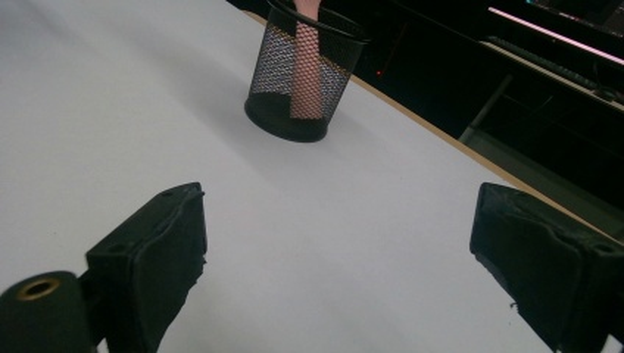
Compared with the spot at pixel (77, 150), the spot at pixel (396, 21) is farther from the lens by 154.8 cm.
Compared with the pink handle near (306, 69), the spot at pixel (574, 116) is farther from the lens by 112.9 cm.
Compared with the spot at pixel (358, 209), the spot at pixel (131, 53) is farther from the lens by 6.9 cm.
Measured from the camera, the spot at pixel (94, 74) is 25.8 cm away.
